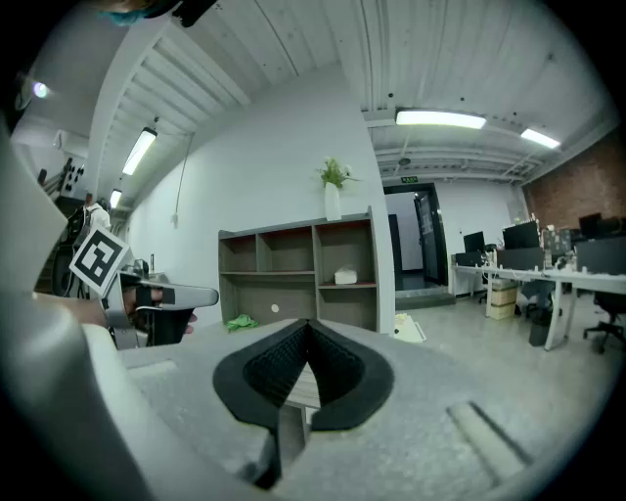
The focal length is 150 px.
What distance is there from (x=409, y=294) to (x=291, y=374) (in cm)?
341.5

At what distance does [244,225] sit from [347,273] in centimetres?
72.1

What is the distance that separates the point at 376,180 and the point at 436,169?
10.886 ft

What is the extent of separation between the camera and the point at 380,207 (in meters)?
0.678

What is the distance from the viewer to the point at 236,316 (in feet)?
2.855

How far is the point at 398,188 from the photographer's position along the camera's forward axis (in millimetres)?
3168

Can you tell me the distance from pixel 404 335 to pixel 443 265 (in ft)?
9.986

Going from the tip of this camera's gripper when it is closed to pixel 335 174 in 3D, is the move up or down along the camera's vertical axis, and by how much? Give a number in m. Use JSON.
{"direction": "up", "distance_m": 0.397}

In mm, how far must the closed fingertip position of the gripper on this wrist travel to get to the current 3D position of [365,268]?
638

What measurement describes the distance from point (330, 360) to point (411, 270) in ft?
14.779

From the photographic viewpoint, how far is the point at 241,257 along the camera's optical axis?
892 mm

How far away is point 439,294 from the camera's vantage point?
8.132ft

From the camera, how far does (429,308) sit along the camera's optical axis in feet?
7.440

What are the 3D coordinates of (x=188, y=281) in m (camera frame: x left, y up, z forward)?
(1.127, -0.300, 1.097)

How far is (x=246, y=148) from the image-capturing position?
98.1 centimetres

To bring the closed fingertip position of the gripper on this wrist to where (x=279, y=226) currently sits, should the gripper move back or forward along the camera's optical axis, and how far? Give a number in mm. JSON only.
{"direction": "forward", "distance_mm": 599}

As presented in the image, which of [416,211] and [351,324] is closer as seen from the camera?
[351,324]

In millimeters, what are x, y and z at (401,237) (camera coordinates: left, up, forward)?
(-2485, 309, 3744)

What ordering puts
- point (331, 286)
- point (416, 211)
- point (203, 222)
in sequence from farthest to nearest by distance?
point (416, 211), point (203, 222), point (331, 286)

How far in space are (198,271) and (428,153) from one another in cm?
365.1

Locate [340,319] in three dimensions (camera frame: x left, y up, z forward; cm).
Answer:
(-14.6, -36.2, 70.2)

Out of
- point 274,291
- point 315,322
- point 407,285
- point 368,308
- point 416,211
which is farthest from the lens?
point 416,211

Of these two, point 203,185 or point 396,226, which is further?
point 396,226

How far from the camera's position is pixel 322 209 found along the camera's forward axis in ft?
2.516

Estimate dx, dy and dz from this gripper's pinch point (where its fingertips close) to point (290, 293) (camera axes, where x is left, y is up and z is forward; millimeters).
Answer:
(110, -194, 684)

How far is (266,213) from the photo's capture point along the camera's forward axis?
0.869 m
